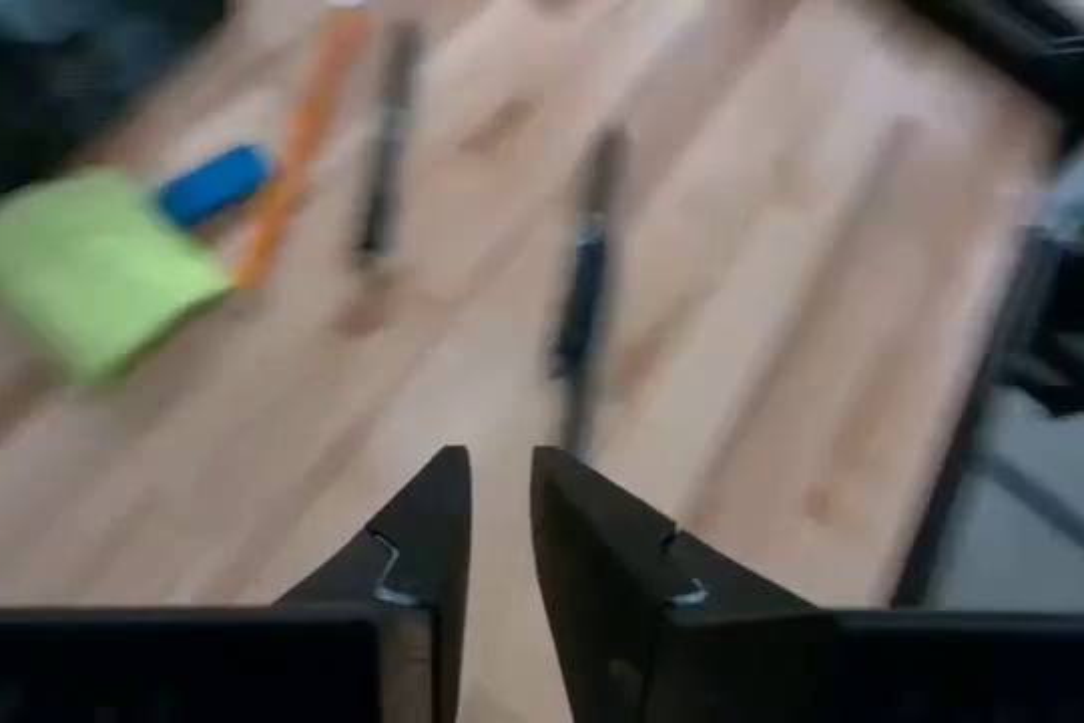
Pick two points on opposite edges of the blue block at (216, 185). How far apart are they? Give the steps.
Actual size ≈ 4.7 cm
Endpoints: (165, 211), (266, 161)
Size in the image = √((266 - 165)² + (211 - 161)²) = 113 px
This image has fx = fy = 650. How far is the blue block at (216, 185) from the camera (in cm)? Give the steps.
Depth = focal length × actual size / size in the image = 650 × 4.7 / 113 = 27.0 cm
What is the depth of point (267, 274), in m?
0.27
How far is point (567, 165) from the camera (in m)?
0.32
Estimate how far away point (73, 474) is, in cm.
22.7
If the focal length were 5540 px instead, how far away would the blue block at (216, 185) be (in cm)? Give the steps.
Depth = focal length × actual size / size in the image = 5540 × 4.7 / 113 = 230.4 cm
